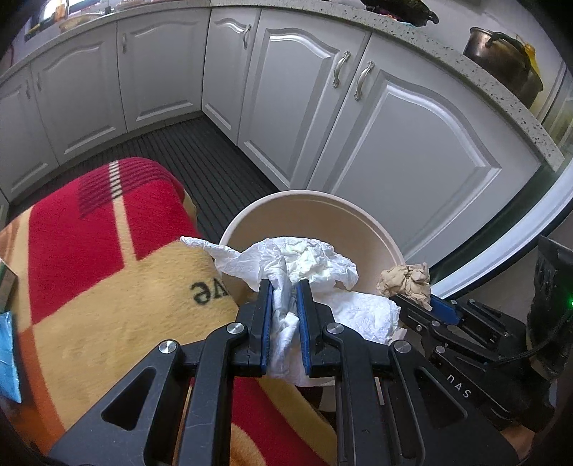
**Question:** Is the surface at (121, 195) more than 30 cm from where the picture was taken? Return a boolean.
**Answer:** False

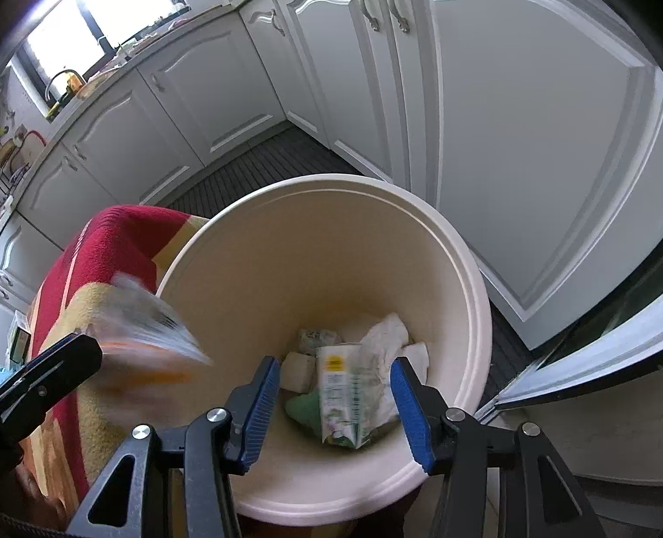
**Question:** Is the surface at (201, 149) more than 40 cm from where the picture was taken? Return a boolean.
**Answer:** True

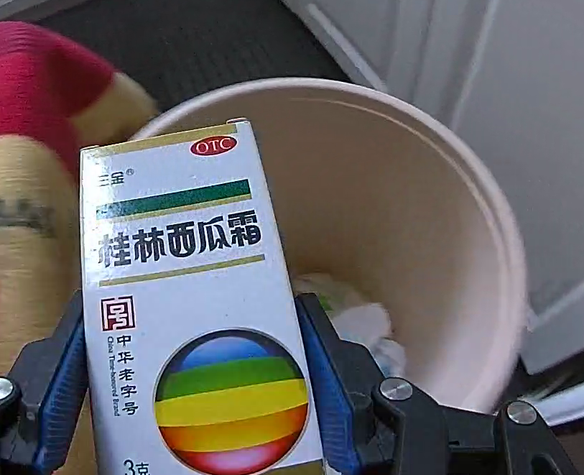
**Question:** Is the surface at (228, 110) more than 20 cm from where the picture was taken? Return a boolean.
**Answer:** True

